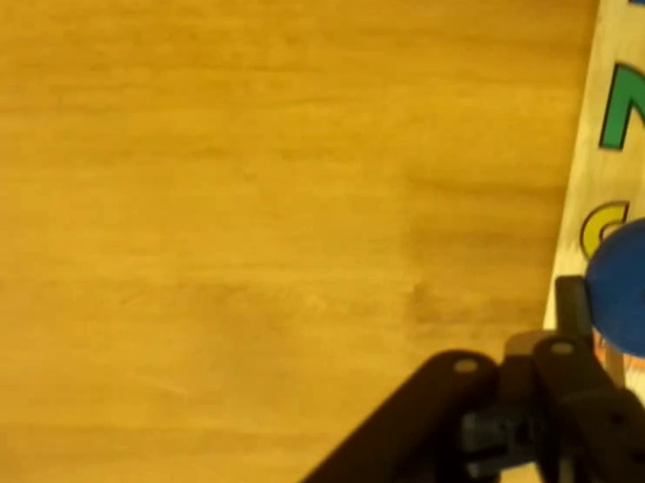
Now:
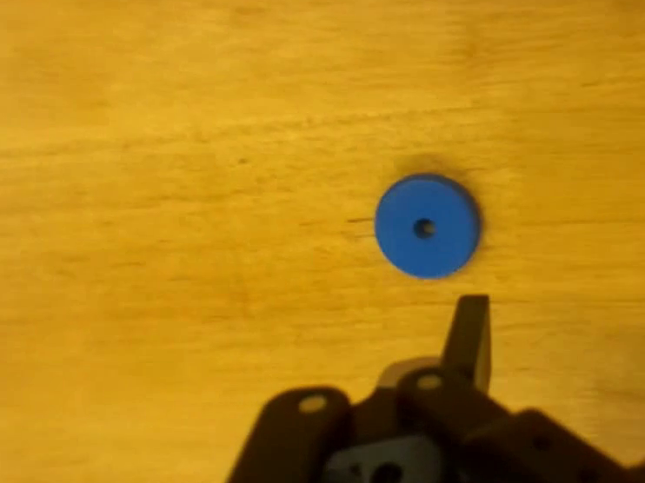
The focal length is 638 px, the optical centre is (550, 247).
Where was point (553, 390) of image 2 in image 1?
[359, 178]
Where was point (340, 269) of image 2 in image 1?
[99, 20]
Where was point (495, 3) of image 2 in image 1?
out of view
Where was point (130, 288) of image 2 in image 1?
out of view
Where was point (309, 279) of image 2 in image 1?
[64, 30]
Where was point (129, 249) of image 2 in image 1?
out of view
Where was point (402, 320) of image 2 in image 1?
[182, 88]
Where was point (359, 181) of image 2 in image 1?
out of view
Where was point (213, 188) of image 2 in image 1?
out of view
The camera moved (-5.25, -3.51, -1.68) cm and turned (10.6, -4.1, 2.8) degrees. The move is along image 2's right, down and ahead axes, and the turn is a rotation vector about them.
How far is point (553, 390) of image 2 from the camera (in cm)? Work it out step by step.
Same point in image 1: (359, 178)
Lens distortion: small
Without the rotation = (359, 178) rotated by (-10.6, 4.1, -2.8) degrees = (408, 305)
Shift in x = 408 − 553 = -145 px
Pixels from centre = 408 − 550 = -142 px
Depth = (focal length × move right − pixels from centre × move ahead) / shift = (638 × (-5.25) − (-142) × (-1.68)) / (-145) = (-3349.5 − 238.56) / (-145) = -3588.06 / (-145) = 24.7 cm
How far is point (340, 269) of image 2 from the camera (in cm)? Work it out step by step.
Same point in image 1: (99, 20)
Lens distortion: small
Without the rotation = (99, 20) rotated by (-10.6, 4.1, -2.8) degrees = (174, 172)
Shift in x = 174 − 340 = -166 px
Pixels from centre = 174 − 550 = -376 px
Depth = (focal length × move right − pixels from centre × move ahead) / shift = (638 × (-5.25) − (-376) × (-1.68)) / (-166) = (-3349.5 − 631.68) / (-166) = -3981.18 / (-166) = 24.0 cm
